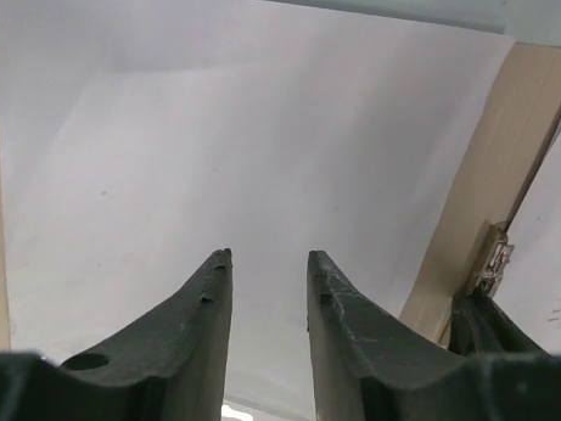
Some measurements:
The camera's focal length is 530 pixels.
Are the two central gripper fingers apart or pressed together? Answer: Apart
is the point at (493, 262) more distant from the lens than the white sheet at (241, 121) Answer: Yep.
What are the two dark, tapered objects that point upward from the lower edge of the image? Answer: They are the fingers of a gripper.
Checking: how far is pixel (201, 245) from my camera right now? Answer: ~230mm.
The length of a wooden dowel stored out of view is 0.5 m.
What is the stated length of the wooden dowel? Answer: 0.5 m
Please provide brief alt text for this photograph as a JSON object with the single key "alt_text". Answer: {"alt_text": "A dark two-fingered gripper in front of a broad white surface, with a tan strip and a small metallic object at the right."}
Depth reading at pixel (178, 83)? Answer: ~186mm.
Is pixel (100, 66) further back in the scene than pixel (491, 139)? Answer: Nope.
